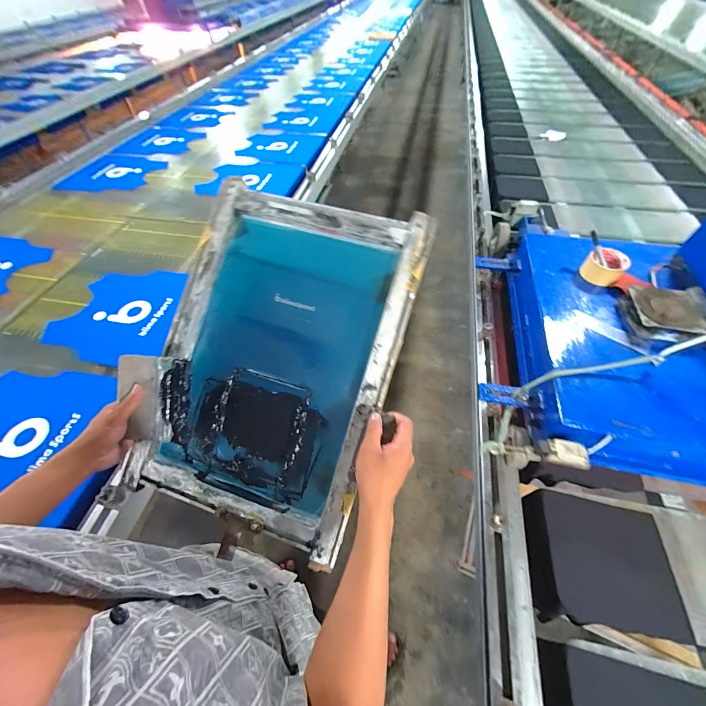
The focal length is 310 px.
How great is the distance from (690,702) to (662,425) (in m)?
0.39

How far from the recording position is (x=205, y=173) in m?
1.74

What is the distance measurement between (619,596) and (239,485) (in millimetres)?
694

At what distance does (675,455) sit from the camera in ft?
1.76

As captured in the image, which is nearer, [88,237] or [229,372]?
[229,372]

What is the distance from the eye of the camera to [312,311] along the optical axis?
561 mm

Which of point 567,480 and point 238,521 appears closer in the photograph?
point 238,521

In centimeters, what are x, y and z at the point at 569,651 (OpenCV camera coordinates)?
(33.8, 46.6, 48.7)

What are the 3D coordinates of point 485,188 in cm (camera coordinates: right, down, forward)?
(56.4, -70.2, 132.1)

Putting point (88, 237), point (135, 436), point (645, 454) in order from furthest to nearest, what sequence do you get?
point (88, 237) → point (645, 454) → point (135, 436)

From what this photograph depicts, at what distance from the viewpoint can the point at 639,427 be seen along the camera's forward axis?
0.53 meters

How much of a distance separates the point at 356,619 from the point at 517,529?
40.3 cm

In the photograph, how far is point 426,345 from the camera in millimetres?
1873

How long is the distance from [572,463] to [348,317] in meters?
0.46

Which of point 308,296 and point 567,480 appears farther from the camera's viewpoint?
point 567,480

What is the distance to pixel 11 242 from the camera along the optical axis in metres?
1.36

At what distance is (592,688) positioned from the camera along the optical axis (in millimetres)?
468

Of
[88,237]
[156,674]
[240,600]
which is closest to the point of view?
[156,674]

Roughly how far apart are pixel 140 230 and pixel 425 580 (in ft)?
6.01

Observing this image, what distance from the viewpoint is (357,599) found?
13.53 inches

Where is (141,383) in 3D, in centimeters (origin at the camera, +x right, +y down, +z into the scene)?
(-34.1, 4.9, 50.3)

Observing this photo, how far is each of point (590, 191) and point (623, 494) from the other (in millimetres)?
1359

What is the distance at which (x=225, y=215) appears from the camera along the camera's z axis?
1.951 ft
